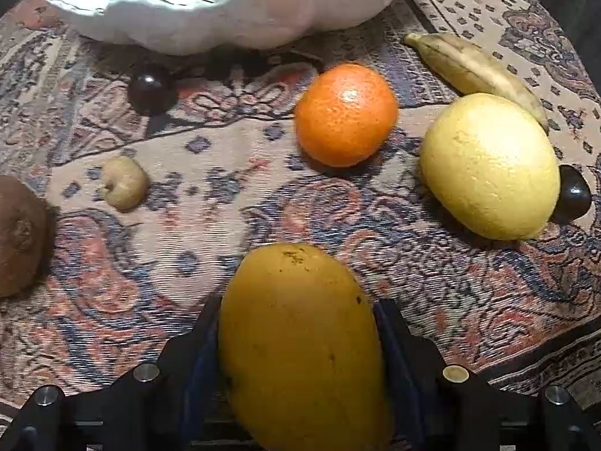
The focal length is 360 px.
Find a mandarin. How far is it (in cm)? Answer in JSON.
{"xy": [348, 113], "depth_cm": 12.9}
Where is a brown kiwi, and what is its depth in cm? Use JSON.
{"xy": [3, 210], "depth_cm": 10.6}
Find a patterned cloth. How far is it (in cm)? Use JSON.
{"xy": [572, 306], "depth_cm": 12.7}
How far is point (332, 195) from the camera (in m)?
0.154
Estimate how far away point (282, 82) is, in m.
0.186
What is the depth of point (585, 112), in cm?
18.2
